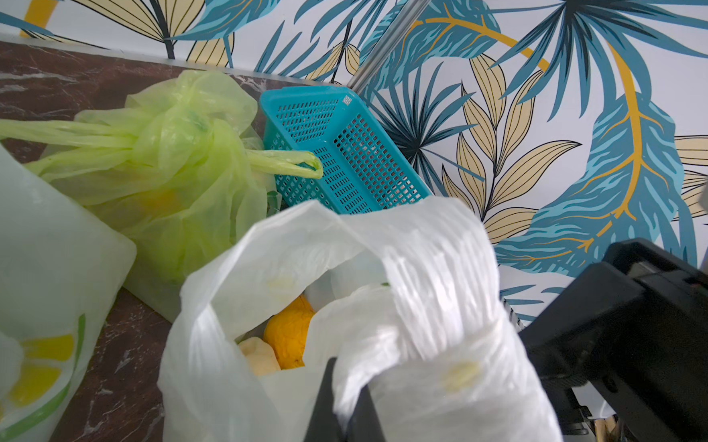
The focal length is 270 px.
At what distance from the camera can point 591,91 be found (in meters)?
0.577

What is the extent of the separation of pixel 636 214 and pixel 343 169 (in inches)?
24.39

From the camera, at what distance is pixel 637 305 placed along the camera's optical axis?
0.118 meters

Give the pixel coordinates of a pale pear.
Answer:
(258, 356)

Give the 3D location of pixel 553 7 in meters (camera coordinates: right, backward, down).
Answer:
(0.418, -0.575, -0.421)

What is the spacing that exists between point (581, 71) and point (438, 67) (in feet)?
1.001

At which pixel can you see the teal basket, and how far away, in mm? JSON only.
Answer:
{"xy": [350, 150], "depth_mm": 567}

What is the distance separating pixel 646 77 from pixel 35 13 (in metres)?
0.956

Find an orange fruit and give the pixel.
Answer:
(287, 341)

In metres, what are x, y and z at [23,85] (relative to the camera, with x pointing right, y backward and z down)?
(-0.346, -0.263, -0.133)

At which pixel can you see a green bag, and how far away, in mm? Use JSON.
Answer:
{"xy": [175, 163], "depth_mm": 207}

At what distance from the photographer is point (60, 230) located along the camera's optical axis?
6.10 inches

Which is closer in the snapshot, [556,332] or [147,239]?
[556,332]

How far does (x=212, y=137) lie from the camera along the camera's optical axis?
215 mm

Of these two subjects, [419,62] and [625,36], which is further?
[419,62]

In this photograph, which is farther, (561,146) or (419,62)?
(419,62)

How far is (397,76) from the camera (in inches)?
30.98

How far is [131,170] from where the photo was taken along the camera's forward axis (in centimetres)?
20.4

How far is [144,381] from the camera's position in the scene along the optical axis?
0.744 feet

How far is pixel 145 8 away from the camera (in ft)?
1.169

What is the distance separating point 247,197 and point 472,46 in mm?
701
